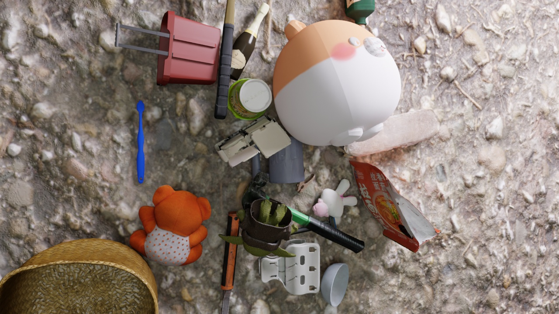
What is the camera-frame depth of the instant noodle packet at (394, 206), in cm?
94.8
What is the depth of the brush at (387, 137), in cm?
99.5
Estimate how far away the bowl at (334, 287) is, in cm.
98.0
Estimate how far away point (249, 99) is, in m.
0.83
